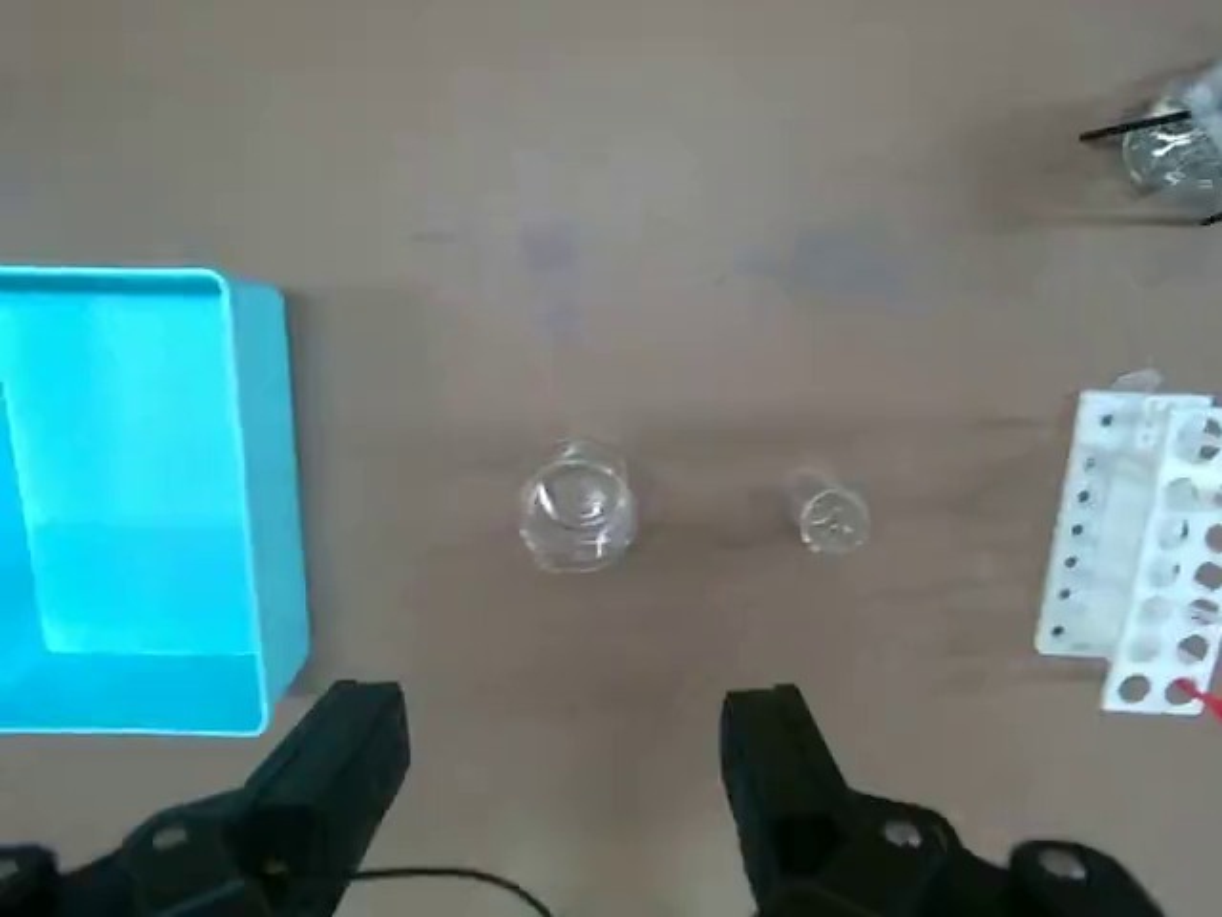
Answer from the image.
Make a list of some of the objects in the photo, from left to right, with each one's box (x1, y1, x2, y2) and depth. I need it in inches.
blue plastic bin: [0, 267, 309, 736], 23.7 in
small clear glass vial: [519, 437, 636, 573], 23.2 in
small clear glass vial: [785, 466, 871, 554], 23.4 in

